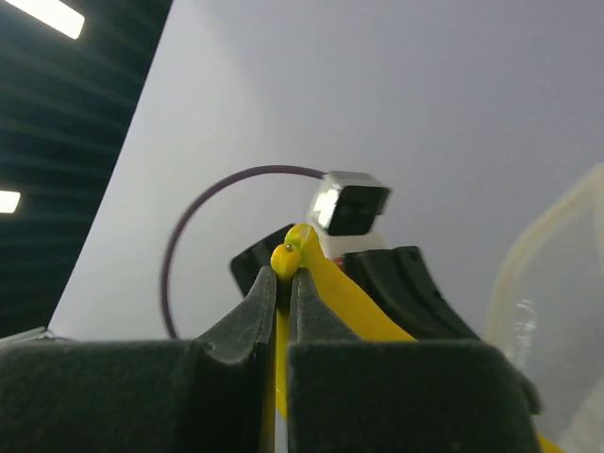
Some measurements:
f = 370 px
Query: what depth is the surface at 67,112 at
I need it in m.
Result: 2.48 m
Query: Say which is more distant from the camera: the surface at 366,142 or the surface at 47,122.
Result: the surface at 47,122
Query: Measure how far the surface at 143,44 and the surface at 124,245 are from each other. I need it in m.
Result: 2.45 m
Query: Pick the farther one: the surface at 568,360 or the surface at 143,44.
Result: the surface at 143,44
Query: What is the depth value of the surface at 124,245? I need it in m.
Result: 0.81 m
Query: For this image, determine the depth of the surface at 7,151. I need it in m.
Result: 2.30 m
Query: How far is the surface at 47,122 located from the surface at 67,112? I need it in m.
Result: 0.14 m
